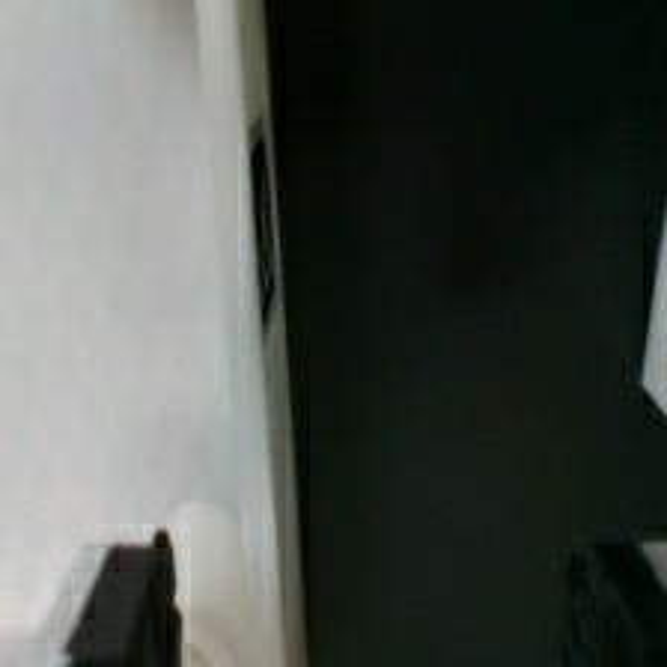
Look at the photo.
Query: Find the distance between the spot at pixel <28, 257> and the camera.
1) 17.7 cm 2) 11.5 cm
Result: 2
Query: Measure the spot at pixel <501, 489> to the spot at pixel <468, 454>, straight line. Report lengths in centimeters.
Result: 1.2 cm
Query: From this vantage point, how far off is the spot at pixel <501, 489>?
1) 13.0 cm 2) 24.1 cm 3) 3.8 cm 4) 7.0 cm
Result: 1
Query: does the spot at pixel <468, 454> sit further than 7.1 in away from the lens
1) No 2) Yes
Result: 1
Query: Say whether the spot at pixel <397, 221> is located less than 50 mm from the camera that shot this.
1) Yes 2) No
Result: 2
